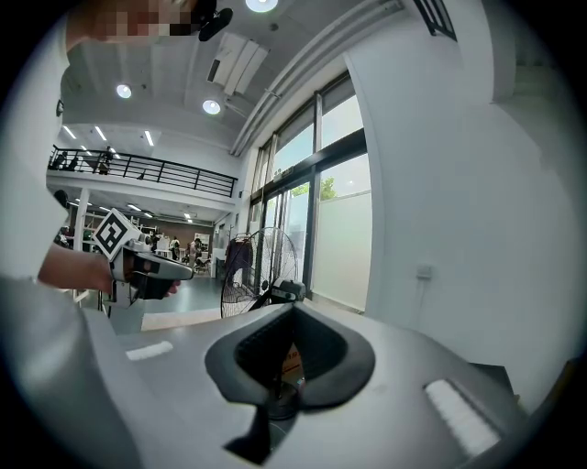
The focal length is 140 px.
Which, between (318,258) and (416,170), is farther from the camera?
(318,258)

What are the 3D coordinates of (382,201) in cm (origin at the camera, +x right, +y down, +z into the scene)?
(64.1, -23.5, 88.4)

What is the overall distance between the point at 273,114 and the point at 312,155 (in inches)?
82.58

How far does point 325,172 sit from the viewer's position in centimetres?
181.2

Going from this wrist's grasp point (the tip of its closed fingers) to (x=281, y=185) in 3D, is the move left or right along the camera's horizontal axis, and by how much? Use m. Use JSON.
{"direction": "left", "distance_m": 0.223}

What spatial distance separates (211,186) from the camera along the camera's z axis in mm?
4013

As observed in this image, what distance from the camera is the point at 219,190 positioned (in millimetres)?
4175

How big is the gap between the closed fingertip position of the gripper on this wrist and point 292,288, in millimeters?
658

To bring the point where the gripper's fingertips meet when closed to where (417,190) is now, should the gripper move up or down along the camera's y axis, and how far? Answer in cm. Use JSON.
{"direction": "up", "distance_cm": 33.3}

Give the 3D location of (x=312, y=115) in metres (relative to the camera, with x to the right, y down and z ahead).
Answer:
(0.362, -2.272, 2.172)

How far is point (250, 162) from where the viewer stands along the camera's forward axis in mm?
3776

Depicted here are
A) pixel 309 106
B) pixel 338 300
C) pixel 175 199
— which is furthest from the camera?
pixel 175 199

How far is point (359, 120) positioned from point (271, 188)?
198.6 centimetres

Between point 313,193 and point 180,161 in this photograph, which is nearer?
point 313,193

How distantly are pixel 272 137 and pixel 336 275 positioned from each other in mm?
3705

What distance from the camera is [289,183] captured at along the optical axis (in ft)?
7.774

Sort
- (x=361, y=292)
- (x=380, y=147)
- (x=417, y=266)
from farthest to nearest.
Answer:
(x=361, y=292)
(x=380, y=147)
(x=417, y=266)

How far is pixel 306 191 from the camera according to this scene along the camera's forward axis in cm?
204.3

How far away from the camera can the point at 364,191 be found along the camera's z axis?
132.4 cm

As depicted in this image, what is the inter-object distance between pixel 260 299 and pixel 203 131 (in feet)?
18.085

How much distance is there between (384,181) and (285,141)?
9.109 ft

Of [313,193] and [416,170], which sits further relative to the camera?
[313,193]

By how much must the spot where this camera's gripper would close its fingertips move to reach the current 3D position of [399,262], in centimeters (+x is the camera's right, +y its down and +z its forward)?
(68.7, 12.5, 65.3)

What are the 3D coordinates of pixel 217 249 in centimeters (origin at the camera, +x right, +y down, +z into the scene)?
(-239.1, 47.3, 409.4)

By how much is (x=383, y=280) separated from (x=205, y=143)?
5778mm

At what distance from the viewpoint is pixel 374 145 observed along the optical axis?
3.082ft

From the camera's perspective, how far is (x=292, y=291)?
70.6 centimetres
